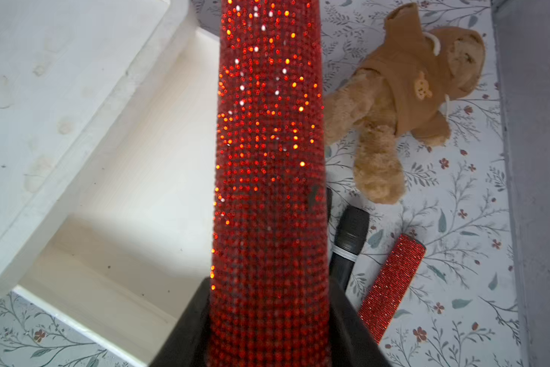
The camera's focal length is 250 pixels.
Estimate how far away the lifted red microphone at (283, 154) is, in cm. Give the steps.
Actual size ≈ 3.4 cm
Edges: (216, 154), (323, 154)
Apparent size = 323 - 216 = 107 px
Depth = focal length × actual size / apparent size = 250 × 3.4 / 107 = 7.9 cm
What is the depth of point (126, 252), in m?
0.253
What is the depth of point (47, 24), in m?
0.219
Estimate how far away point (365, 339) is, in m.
0.067
